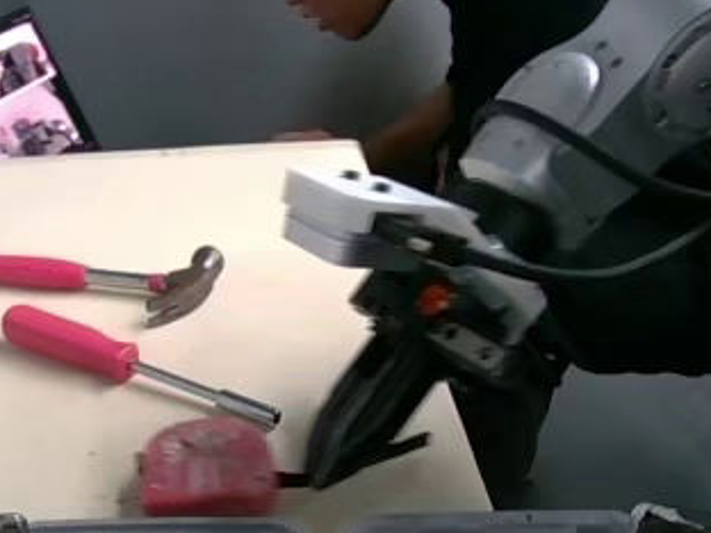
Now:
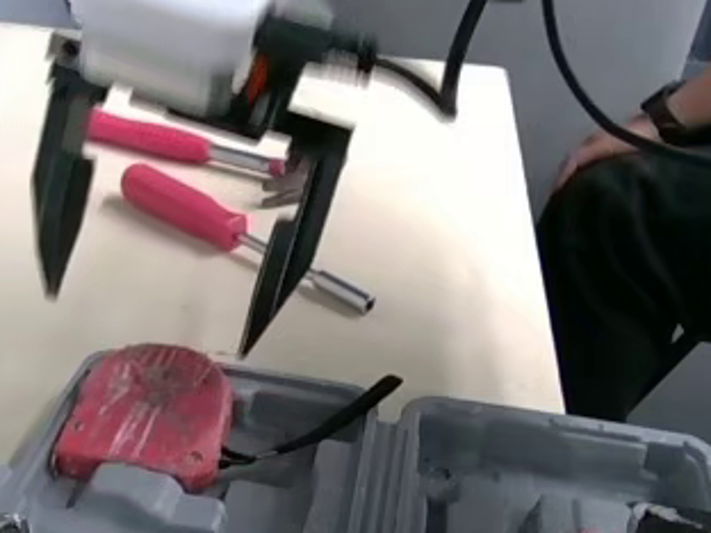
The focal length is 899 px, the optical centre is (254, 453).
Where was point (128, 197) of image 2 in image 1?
[11, 339]
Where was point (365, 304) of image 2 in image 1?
[272, 418]
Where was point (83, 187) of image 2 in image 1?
moved
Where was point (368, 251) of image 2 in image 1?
[261, 359]
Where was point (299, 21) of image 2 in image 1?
moved
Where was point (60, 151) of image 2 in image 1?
moved
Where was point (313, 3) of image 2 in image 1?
moved
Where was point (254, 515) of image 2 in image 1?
out of view
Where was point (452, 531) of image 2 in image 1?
out of view
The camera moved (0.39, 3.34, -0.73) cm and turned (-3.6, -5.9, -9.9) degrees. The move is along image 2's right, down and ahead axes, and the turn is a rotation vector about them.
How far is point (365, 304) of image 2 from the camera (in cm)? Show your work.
In image 1: (272, 418)
Lens distortion: small
Without the rotation = (272, 418) rotated by (3.6, 5.9, 9.9) degrees = (376, 373)
Parallax in y = 373 - 304 = 69 px
Pixels from centre = 373 - 453 = -80 px
Depth = (focal length * move down - pixels from centre * move ahead) / parallax = (899 * 3.34 - (-80) * (-0.73)) / 69 = (3002.66 - 58.4) / 69 = 2944.26 / 69 = 42.7 cm
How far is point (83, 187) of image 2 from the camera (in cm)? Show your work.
In image 1: it moved, so can't triangulate
Depth by eye ~ 32.0 cm
